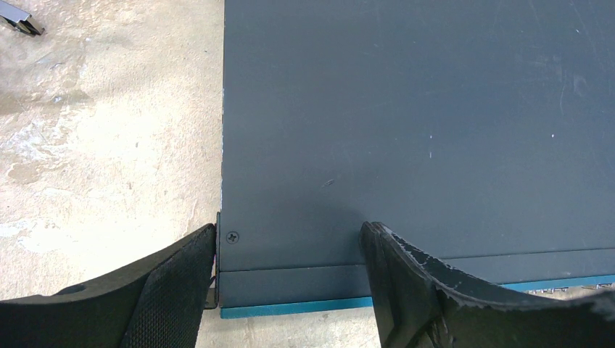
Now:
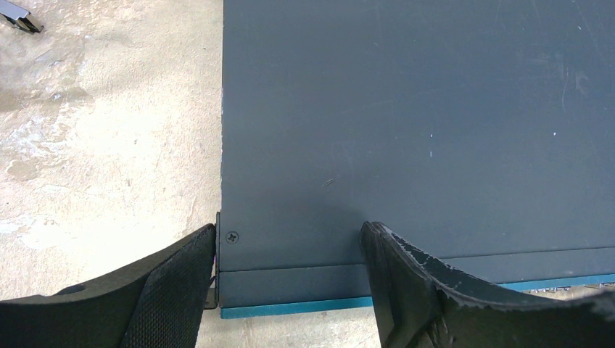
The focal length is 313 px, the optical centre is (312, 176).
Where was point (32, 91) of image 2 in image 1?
[33, 94]
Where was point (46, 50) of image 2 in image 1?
[46, 53]
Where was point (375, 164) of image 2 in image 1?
[376, 167]
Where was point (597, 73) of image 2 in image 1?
[594, 77]
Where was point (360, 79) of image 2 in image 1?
[362, 83]
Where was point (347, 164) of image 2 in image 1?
[349, 168]
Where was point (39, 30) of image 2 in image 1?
[40, 32]
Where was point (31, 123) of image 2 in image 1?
[32, 126]
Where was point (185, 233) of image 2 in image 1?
[185, 234]
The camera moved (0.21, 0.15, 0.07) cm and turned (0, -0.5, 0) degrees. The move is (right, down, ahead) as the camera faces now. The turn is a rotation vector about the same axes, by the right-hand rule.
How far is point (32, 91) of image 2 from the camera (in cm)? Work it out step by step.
Match in image 1: (33, 94)
Lens distortion: small
Without the rotation = (33, 94) rotated by (0, 0.5, 0) degrees = (38, 95)
Shift in x = 38 - 32 = 6 px, too small to triangulate
Estimated depth ≈ 16.6 cm
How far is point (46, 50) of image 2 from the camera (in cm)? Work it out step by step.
Match in image 1: (46, 53)
Lens distortion: small
Without the rotation = (46, 53) rotated by (0, 0.5, 0) degrees = (51, 54)
Shift in x = 51 - 46 = 5 px, too small to triangulate
Estimated depth ≈ 17.0 cm
